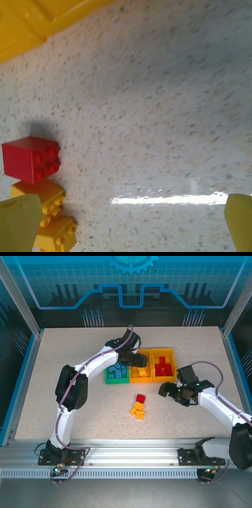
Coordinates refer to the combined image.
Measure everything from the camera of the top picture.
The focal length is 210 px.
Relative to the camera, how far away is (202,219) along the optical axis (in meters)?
0.156

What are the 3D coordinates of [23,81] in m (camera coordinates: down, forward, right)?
(-0.045, 0.207, -0.103)

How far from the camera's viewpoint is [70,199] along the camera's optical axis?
0.210 m

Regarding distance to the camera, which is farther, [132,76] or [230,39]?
[132,76]

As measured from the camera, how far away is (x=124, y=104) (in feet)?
0.545

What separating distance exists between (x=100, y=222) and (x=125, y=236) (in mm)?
28

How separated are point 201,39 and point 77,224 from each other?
204mm

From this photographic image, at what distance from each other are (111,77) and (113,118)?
0.033m

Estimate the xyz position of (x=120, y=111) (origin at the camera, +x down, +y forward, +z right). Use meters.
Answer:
(-0.012, 0.169, -0.004)

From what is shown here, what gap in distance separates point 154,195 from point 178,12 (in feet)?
0.454

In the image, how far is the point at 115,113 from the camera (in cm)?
17.1

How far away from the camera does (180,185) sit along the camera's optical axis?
15.9cm

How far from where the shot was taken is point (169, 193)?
0.164 m

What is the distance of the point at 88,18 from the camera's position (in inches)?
6.49

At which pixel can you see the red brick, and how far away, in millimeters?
(31,159), 178 millimeters

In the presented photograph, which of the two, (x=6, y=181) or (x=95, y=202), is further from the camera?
(x=6, y=181)

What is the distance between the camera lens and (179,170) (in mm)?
157

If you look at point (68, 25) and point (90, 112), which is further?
point (90, 112)
